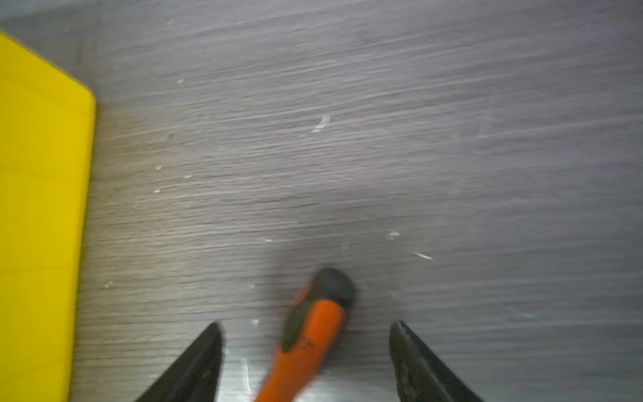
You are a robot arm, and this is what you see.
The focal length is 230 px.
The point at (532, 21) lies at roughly 5 inches from the camera.
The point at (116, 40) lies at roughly 6 inches from the camera.
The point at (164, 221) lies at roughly 5 inches from the camera.
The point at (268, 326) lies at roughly 5 inches from the camera.
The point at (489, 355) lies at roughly 4 inches from the camera.
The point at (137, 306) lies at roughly 5 inches from the camera.
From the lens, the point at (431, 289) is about 4 inches away.
